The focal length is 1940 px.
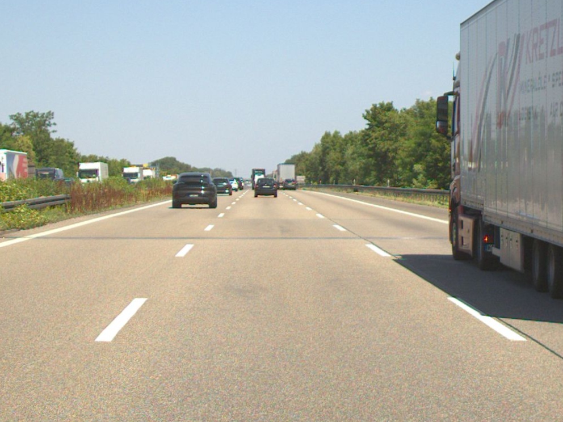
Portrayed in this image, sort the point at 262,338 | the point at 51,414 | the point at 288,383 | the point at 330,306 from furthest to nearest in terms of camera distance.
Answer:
the point at 330,306
the point at 262,338
the point at 288,383
the point at 51,414

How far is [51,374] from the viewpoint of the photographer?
14.8 meters

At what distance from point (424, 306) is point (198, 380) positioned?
7774mm

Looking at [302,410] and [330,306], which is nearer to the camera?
[302,410]

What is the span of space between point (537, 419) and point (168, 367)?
4.10m

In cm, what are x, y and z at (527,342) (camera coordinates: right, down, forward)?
(224, 119, 1768)

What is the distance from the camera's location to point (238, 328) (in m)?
19.0

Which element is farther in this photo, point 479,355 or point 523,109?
point 523,109

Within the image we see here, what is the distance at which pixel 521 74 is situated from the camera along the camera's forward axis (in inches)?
1054

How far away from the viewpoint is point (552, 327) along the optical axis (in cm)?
1942

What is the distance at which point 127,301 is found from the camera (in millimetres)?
22889

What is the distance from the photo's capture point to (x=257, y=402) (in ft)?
42.8

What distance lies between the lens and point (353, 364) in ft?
51.3

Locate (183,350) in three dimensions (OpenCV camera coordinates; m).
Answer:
(-0.85, 1.20, 16.85)

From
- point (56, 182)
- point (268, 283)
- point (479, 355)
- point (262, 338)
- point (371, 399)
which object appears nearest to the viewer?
point (371, 399)

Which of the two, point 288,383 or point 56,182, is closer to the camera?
point 288,383

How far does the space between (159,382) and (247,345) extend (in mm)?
3087

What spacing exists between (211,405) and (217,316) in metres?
7.75

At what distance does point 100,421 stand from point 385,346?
5.53 m

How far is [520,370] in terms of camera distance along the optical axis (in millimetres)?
15159

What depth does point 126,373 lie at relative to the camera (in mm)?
14944

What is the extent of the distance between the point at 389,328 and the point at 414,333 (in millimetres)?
371

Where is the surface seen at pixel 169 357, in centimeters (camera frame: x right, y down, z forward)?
(-92, 121, 1614)
